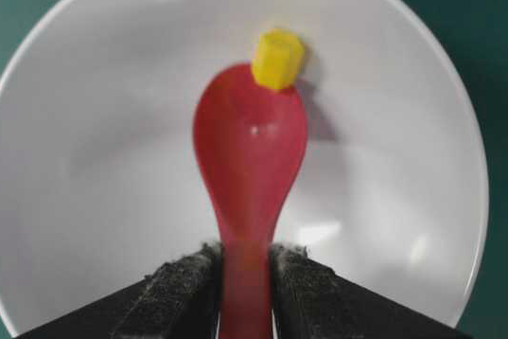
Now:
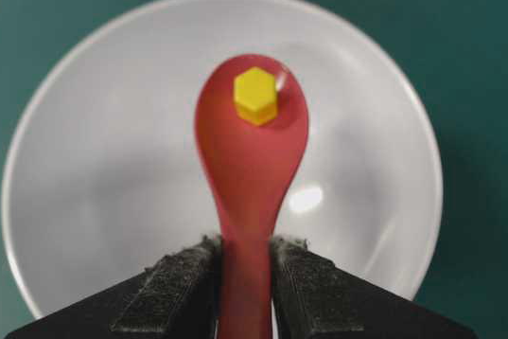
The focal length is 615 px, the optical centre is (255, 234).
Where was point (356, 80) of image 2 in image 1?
[401, 57]
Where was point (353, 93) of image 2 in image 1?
[396, 69]
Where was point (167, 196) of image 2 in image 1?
[173, 162]
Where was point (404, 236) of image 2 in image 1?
[437, 268]
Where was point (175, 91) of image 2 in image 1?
[177, 41]
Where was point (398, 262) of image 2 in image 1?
[426, 299]
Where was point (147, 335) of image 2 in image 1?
on the gripper
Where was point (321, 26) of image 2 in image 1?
out of view
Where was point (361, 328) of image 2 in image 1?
on the gripper
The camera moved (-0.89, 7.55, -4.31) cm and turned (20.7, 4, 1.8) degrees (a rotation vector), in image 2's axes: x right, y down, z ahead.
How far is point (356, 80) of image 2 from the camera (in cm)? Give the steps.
Same point in image 1: (401, 57)
Lens distortion: small
Corrected for the turn = (401, 57) rotated by (-20.7, -4, -1.8) degrees = (350, 281)
Disparity in y = 281 - 80 = 201 px
Pixels from centre = 281 - 234 = 47 px
Depth = (focal length * move down - pixels from centre * move ahead) / disparity = (615 * 7.55 - 47 * (-4.31)) / 201 = (4643.25 - (-202.57)) / 201 = 4845.82 / 201 = 24.1 cm
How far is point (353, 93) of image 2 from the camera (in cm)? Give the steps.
Same point in image 1: (396, 69)
Lens distortion: small
Corrected for the turn = (396, 69) rotated by (-20.7, -4, -1.8) degrees = (346, 292)
Disparity in y = 292 - 93 = 199 px
Pixels from centre = 292 - 234 = 58 px
Depth = (focal length * move down - pixels from centre * move ahead) / disparity = (615 * 7.55 - 58 * (-4.31)) / 199 = (4643.25 - (-249.98)) / 199 = 4893.23 / 199 = 24.6 cm
